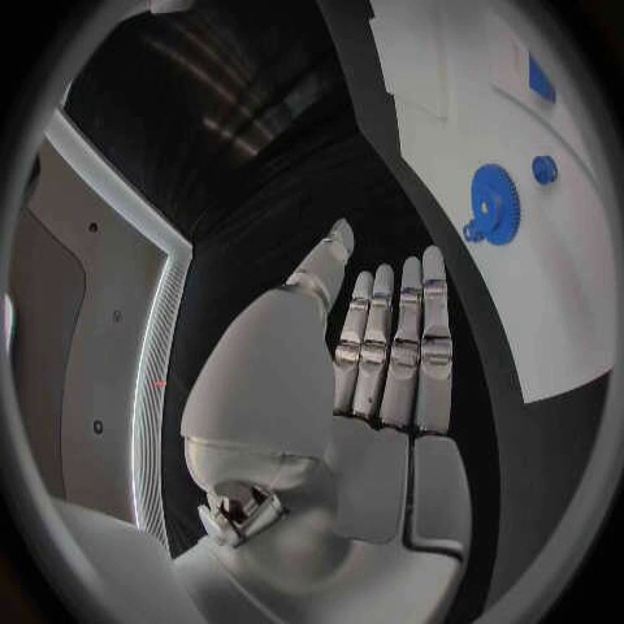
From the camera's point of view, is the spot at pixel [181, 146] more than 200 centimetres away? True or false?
false
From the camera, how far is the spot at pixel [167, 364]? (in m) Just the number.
1.377
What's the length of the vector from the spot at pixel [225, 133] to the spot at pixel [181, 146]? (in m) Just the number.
0.352
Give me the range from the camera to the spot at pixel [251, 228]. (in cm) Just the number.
118.7
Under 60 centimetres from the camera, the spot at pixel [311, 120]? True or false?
false
